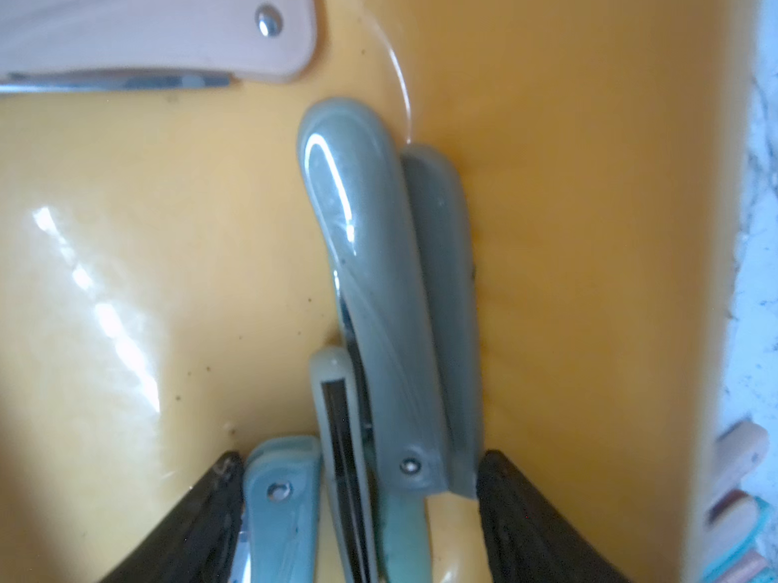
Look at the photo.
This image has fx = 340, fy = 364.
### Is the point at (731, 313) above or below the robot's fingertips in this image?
Above.

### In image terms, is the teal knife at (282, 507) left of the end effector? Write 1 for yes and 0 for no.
1

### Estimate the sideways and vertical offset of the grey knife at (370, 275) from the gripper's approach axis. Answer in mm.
3 millimetres to the right, then 56 millimetres up.

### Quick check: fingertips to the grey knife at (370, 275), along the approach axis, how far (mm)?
About 5 millimetres.

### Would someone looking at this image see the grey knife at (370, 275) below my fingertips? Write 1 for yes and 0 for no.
0.

